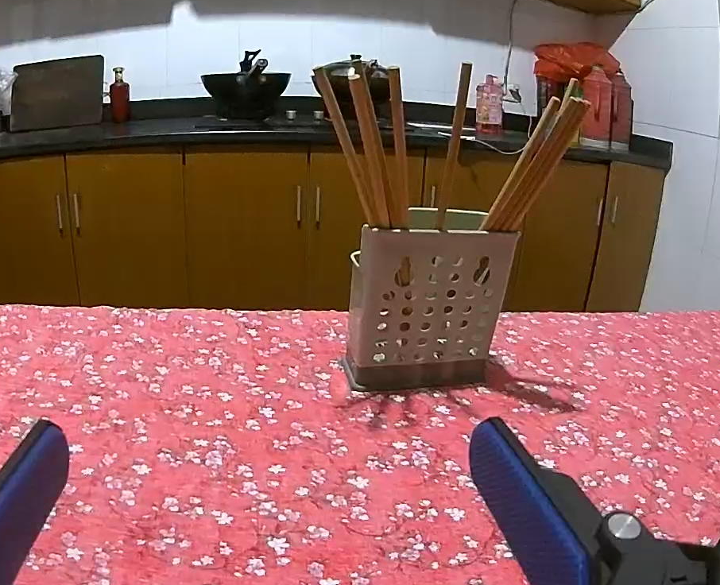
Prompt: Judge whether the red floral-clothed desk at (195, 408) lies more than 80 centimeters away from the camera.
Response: No

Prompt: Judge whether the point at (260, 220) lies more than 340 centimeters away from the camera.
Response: No

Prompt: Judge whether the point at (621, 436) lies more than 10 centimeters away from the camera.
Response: Yes

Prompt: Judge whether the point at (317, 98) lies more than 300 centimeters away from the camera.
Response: No

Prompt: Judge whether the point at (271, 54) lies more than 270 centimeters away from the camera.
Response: No

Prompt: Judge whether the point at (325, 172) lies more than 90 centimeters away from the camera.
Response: Yes

